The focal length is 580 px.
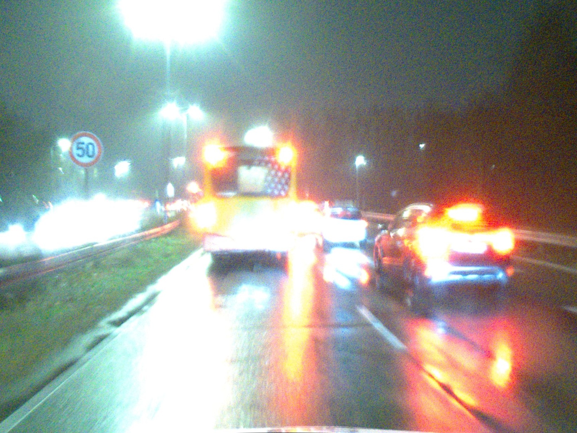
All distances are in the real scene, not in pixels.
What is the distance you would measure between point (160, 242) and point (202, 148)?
19.7ft

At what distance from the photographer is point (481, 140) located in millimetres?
31927

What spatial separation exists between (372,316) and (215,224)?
7.40 meters

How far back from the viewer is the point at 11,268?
25.4ft

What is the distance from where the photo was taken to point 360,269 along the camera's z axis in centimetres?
2140

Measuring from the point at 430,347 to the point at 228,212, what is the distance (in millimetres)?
9089

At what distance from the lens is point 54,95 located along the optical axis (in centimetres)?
1217

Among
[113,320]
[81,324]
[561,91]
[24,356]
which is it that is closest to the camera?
[24,356]

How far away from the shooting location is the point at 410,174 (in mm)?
60209

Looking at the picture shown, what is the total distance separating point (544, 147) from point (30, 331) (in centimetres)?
2500

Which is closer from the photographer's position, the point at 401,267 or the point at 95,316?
the point at 95,316

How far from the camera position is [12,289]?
784 cm

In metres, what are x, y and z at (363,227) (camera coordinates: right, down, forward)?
(2.78, 0.37, 21.58)

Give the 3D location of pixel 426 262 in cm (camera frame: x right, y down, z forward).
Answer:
(228, 73, 966)

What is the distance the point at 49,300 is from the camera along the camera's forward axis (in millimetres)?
8850

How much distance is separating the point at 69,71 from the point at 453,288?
864 cm

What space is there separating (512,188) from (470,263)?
2150 cm

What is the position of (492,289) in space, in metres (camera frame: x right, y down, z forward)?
(3.36, 1.14, 9.62)

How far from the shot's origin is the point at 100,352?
630 centimetres

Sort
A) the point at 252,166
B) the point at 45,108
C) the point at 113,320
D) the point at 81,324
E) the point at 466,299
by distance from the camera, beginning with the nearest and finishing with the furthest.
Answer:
the point at 81,324 < the point at 113,320 < the point at 466,299 < the point at 45,108 < the point at 252,166

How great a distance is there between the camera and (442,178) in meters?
41.0

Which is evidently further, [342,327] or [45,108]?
[45,108]

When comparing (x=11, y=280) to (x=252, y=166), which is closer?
(x=11, y=280)
